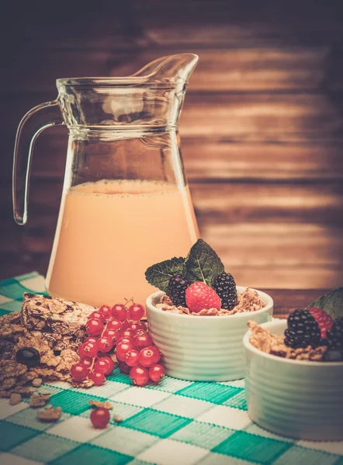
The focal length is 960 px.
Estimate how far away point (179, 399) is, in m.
0.662
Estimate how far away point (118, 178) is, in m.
0.788
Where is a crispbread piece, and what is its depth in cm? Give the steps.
Position in the image: (53, 315)
Edge pixels: (22, 310), (86, 320)
Size in the image = sqrt((86 - 22)**2 + (320 - 310)**2) = 65 px
True size ~ 4.9 cm
Distance from the camera = focal length * true size / size in the image = 960 * 4.9 / 65 = 72.4 cm
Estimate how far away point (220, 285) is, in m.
0.698
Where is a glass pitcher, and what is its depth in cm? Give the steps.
Position in the image: (113, 181)
Edge pixels: (99, 304), (127, 77)
Size in the image = sqrt((127 - 99)**2 + (304 - 77)**2) = 229 px
True size ~ 18.8 cm
Distance from the camera = focal length * true size / size in the image = 960 * 18.8 / 229 = 78.8 cm
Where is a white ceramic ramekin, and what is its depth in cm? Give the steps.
Position in the image: (202, 342)
Edge pixels: (153, 340), (271, 318)
Size in the image = sqrt((271 - 153)**2 + (340 - 318)**2) = 120 px
True size ~ 8.6 cm
Distance from the camera = focal length * true size / size in the image = 960 * 8.6 / 120 = 68.8 cm
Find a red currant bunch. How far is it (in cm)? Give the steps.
Position in the image: (119, 342)
Edge pixels: (79, 346), (159, 350)
Size in the image = sqrt((159 - 79)**2 + (350 - 346)**2) = 80 px
True size ~ 5.9 cm
Distance from the camera = focal length * true size / size in the image = 960 * 5.9 / 80 = 70.8 cm
